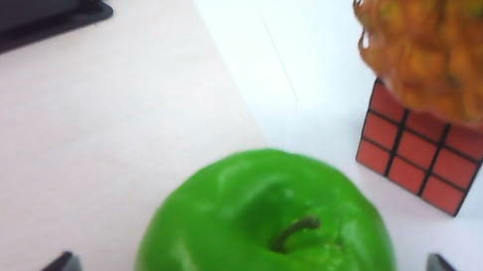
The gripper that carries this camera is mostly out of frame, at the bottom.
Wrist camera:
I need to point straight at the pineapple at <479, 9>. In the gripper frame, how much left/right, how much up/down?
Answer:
It's 69 millimeters right and 28 millimeters up in the gripper's frame.
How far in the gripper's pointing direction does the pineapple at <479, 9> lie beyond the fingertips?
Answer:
76 millimeters in the pointing direction.
